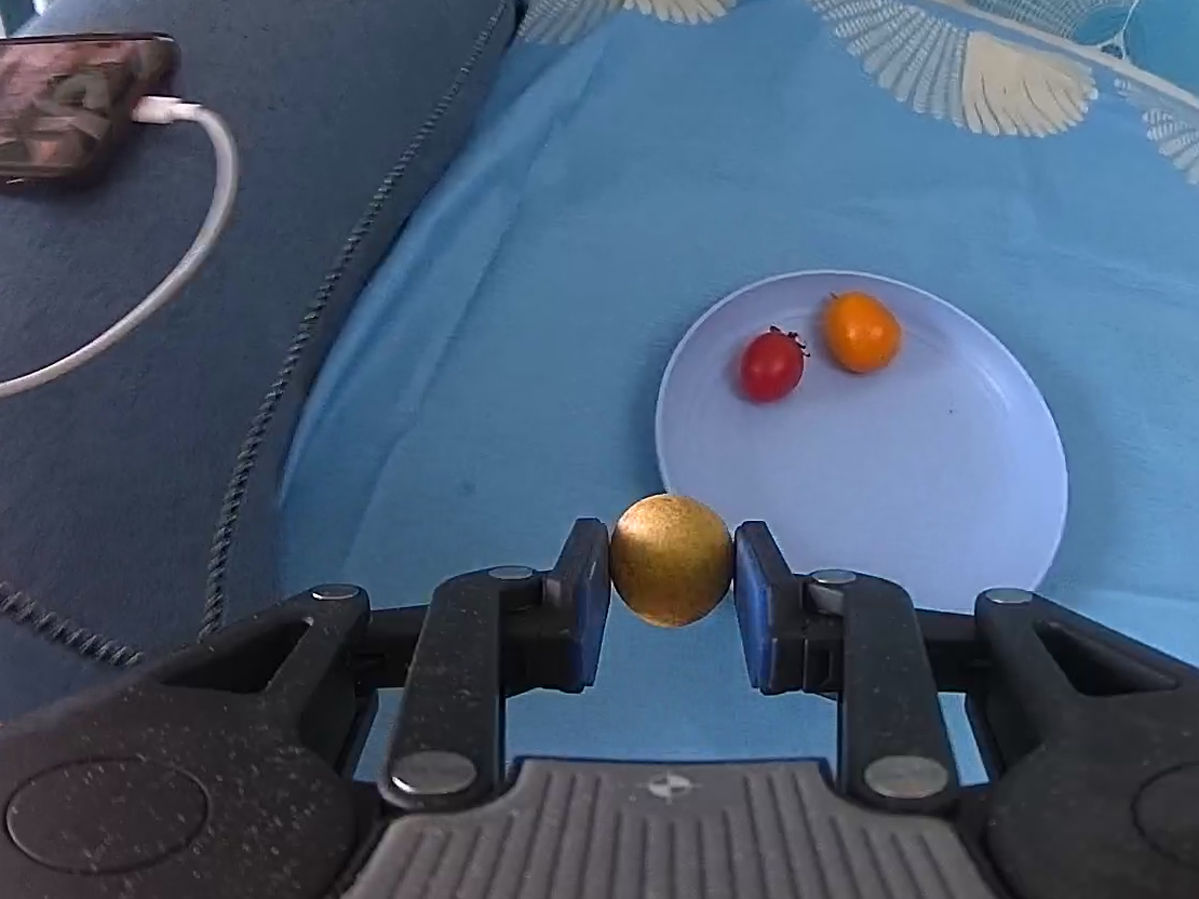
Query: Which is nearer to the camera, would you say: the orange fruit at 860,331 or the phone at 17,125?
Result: the phone
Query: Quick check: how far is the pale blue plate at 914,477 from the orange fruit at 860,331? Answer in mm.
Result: 75 mm
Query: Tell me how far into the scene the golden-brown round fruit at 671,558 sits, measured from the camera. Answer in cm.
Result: 12.9 cm
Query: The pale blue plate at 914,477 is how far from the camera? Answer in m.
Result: 0.366 m
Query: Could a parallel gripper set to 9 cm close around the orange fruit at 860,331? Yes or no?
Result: yes
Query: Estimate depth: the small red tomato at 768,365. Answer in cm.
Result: 36.8 cm
